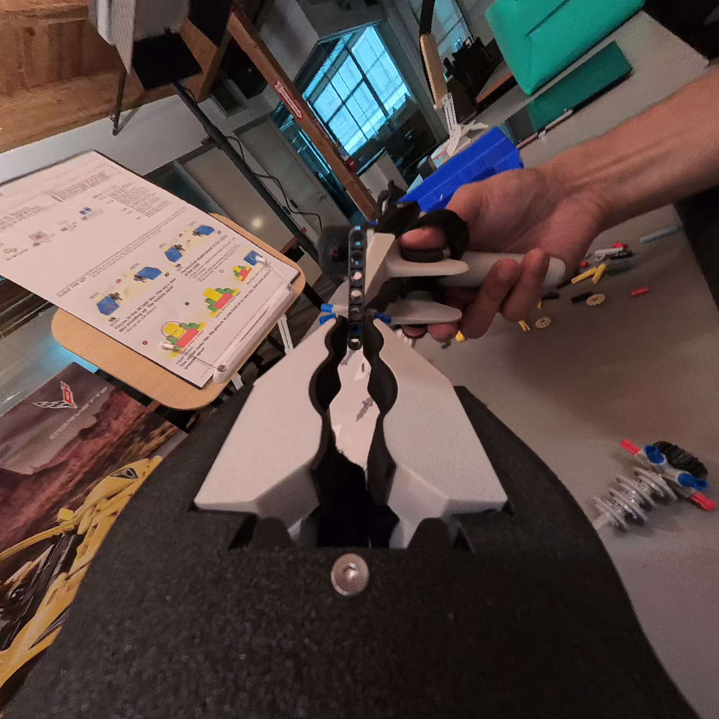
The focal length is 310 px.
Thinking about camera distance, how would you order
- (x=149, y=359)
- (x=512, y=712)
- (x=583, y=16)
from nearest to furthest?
(x=512, y=712)
(x=149, y=359)
(x=583, y=16)

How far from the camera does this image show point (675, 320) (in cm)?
21.1

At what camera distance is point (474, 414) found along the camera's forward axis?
8.7 cm

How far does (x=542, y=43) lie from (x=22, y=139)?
4.48 m

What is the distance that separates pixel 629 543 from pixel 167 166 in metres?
5.19

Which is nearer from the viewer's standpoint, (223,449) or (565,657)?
(565,657)

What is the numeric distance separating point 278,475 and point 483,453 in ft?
0.16

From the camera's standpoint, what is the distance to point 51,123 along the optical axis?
10.247 ft

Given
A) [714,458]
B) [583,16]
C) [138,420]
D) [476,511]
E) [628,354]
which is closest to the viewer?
[476,511]

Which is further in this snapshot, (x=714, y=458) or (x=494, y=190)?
(x=494, y=190)

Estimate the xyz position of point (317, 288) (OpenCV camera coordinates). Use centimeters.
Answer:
(-62.9, -104.0, 453.5)

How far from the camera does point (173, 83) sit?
674 millimetres

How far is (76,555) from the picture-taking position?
0.931ft

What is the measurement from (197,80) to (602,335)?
5.80 meters

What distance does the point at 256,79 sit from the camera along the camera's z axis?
4831 millimetres

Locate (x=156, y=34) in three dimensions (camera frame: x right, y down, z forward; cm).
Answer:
(-42.3, -67.6, 63.8)

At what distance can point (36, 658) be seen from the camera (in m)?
0.24

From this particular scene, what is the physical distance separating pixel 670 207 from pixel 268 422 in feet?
1.34

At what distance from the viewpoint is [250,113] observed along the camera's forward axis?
496.4 centimetres

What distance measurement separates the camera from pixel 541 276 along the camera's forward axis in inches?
8.16

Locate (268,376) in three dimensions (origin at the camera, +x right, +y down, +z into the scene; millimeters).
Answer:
(-30, 6, 100)

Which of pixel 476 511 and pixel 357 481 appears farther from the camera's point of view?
pixel 357 481

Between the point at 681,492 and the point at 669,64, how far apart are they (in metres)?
0.70
